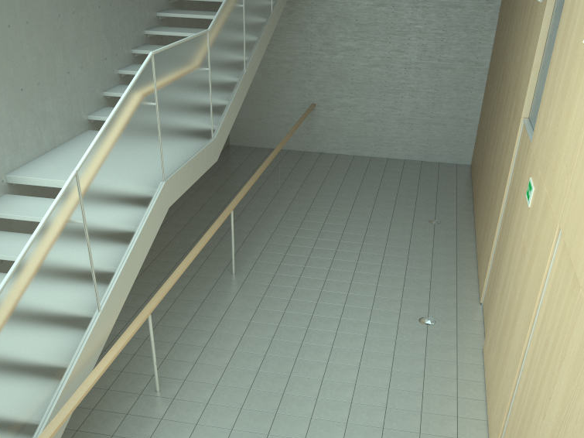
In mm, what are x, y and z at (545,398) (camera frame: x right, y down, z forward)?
(1490, 1007, 3730)

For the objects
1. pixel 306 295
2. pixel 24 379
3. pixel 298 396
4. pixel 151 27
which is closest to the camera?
pixel 24 379

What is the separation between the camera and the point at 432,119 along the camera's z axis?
521 inches

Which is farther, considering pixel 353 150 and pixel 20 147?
pixel 353 150

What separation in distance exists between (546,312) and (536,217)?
1080 mm

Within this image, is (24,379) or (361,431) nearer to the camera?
(24,379)

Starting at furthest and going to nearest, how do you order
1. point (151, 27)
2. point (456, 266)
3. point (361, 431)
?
point (151, 27), point (456, 266), point (361, 431)

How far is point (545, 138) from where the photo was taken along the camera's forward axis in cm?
550

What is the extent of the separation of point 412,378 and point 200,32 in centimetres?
388

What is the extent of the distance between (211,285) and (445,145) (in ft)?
22.2

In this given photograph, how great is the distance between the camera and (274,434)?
5406 mm

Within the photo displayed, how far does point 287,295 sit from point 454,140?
21.4ft

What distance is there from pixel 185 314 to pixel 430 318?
9.10ft

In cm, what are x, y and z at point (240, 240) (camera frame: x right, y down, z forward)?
(-71, 30, 952)

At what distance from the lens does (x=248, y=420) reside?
5.59 metres

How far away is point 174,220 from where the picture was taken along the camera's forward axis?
33.3ft

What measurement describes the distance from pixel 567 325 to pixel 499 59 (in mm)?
7912

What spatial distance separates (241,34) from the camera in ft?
28.3

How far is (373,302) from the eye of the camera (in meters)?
7.82

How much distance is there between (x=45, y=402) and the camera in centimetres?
424

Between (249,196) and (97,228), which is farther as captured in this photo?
(249,196)

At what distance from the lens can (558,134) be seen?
16.5 ft

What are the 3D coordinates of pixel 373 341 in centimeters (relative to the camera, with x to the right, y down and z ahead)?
(87, 126, 697)
